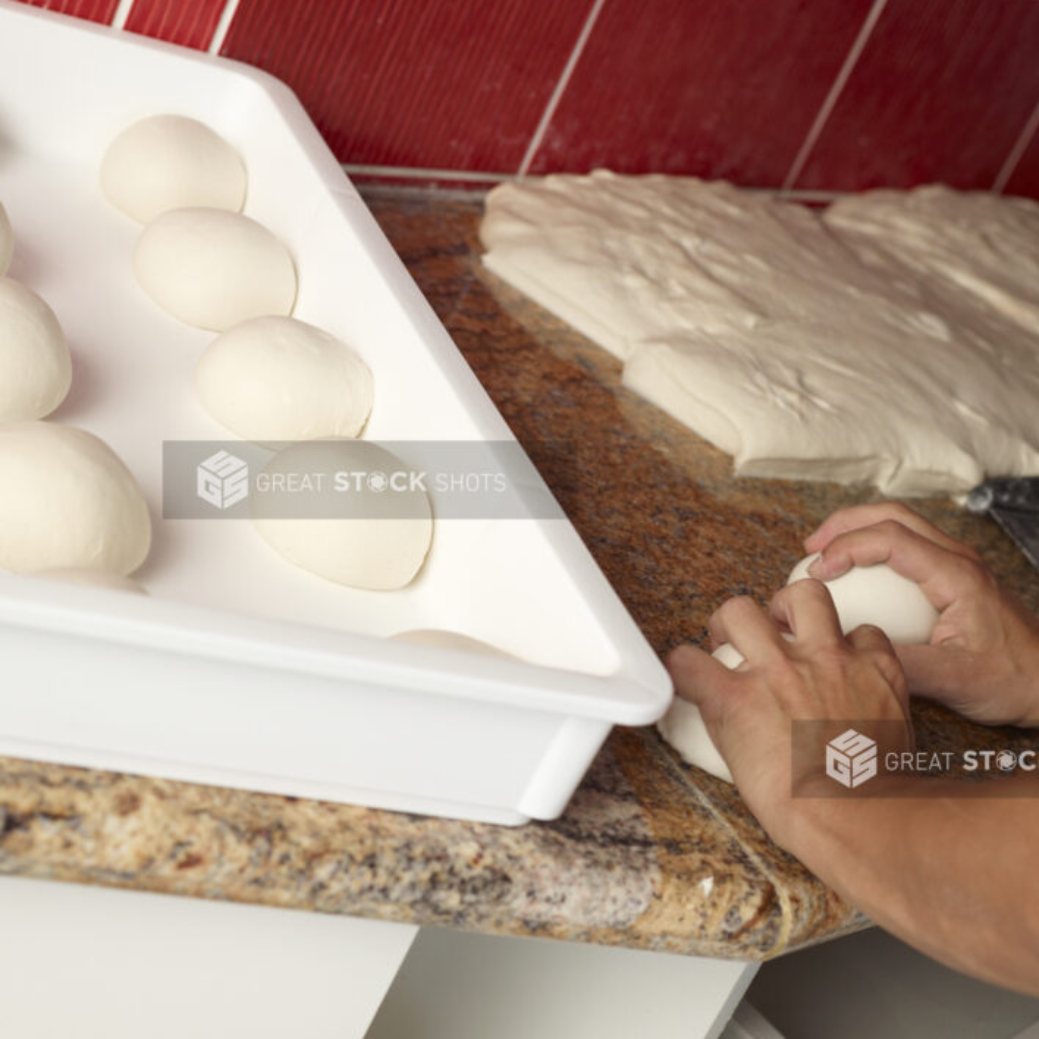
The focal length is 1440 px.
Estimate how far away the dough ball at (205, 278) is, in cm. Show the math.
Edges: (133, 270), (296, 270)
Real size ~ 13.2 cm
Apparent size = 296 - 133 = 163 px
Distance = focal length * real size / apparent size = 1440 * 13.2 / 163 = 116.6 cm
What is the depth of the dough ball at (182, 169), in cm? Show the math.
Edges: (99, 169), (246, 169)
Real size ~ 12.9 cm
Apparent size = 246 - 99 = 147 px
Distance = focal length * real size / apparent size = 1440 * 12.9 / 147 = 126.4 cm
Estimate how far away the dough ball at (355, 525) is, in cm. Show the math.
Edges: (254, 522), (434, 522)
Real size ~ 12.3 cm
Apparent size = 434 - 254 = 180 px
Distance = focal length * real size / apparent size = 1440 * 12.3 / 180 = 98.4 cm
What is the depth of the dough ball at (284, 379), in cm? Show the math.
Edges: (195, 380), (373, 380)
Real size ~ 13.3 cm
Apparent size = 373 - 195 = 178 px
Distance = focal length * real size / apparent size = 1440 * 13.3 / 178 = 107.6 cm
